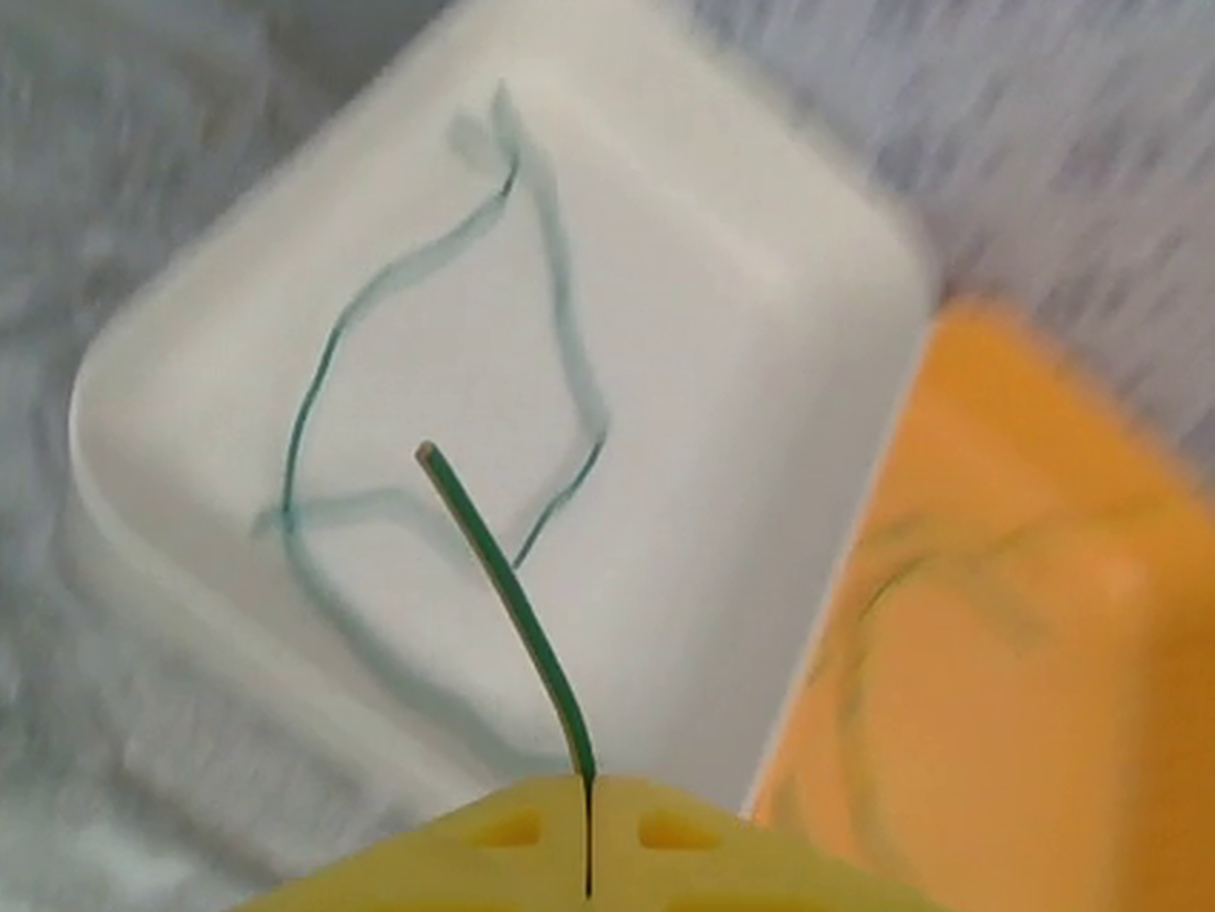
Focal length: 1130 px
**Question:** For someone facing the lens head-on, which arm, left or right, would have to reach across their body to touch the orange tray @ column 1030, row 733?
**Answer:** Right.

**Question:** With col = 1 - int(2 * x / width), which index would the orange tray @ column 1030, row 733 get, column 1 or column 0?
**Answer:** Column 0.

